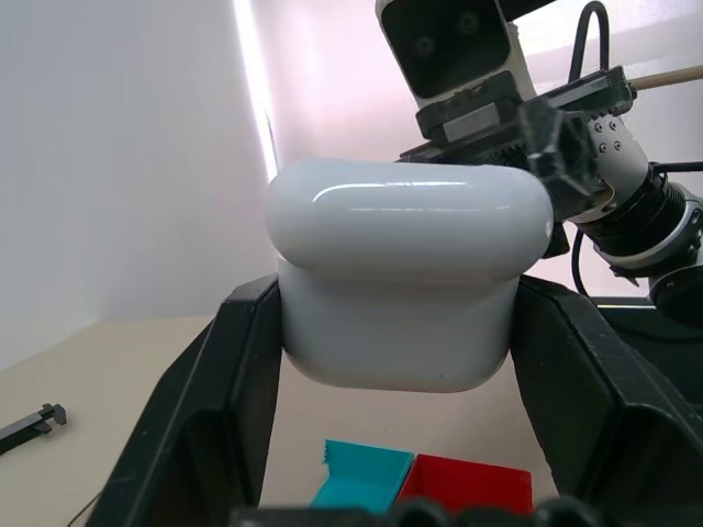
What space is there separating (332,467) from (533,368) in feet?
0.888

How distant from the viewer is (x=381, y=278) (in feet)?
0.265

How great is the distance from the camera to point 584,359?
0.065m

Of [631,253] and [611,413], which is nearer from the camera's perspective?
[611,413]

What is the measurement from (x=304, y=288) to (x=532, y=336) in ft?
0.149

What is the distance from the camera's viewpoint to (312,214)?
7.4cm

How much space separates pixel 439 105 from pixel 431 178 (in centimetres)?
9.1

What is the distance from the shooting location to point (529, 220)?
0.072 meters

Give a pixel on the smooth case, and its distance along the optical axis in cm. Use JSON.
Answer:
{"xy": [409, 288], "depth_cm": 8.6}

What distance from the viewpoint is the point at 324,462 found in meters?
0.330

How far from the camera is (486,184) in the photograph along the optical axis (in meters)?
0.074

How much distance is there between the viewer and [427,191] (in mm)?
74

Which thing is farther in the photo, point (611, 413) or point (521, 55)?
point (521, 55)

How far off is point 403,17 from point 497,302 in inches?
4.74

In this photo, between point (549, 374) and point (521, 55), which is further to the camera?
point (521, 55)

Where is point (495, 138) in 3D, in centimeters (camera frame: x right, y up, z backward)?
(4.7, 4.2, -14.2)

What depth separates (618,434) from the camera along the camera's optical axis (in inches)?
2.38

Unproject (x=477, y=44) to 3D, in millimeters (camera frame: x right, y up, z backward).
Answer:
(44, 79, -152)
